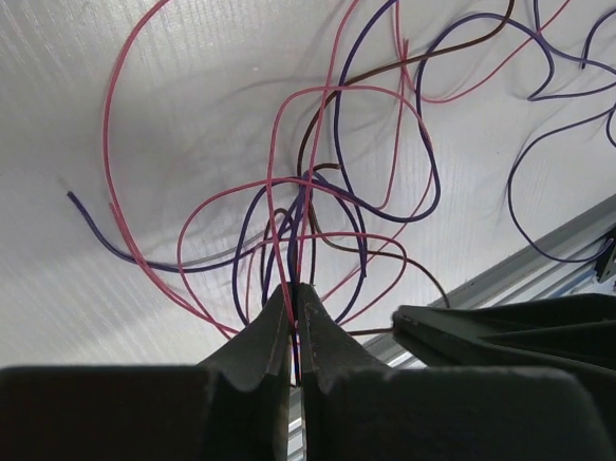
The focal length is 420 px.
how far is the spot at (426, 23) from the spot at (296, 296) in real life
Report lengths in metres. About 0.132 metres apart.
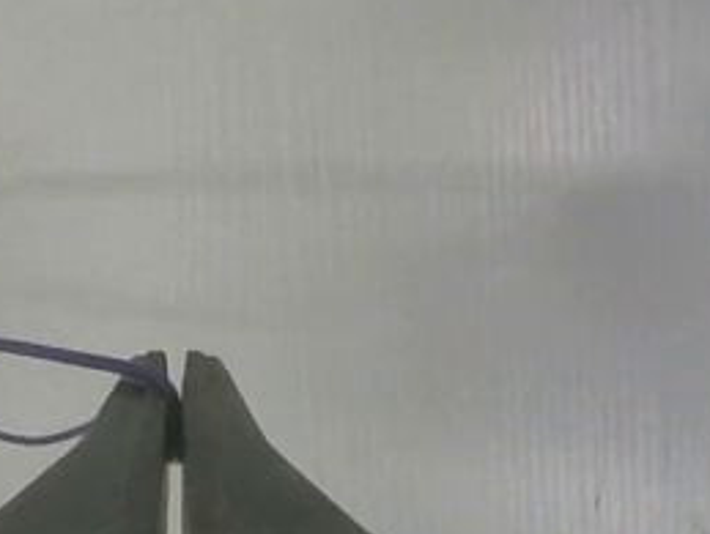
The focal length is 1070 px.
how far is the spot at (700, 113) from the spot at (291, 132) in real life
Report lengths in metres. About 0.112 metres apart.
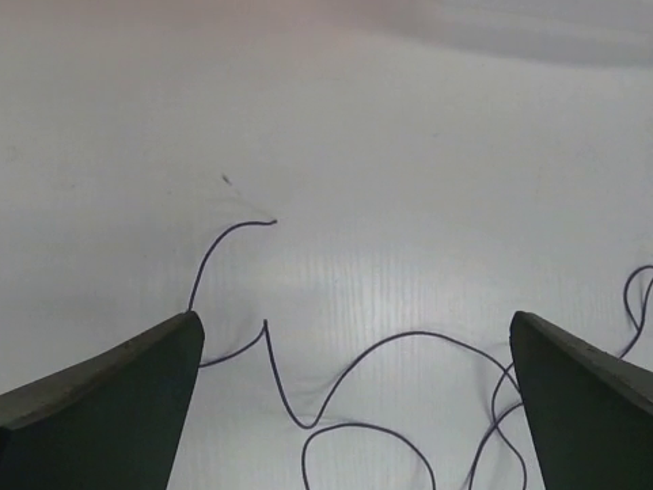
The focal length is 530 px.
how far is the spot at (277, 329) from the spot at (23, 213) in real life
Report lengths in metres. About 0.151 metres apart.
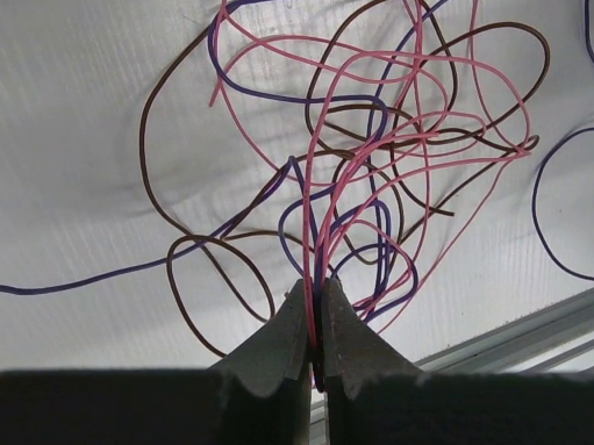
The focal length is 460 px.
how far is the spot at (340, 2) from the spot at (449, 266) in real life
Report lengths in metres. About 0.156 metres apart.
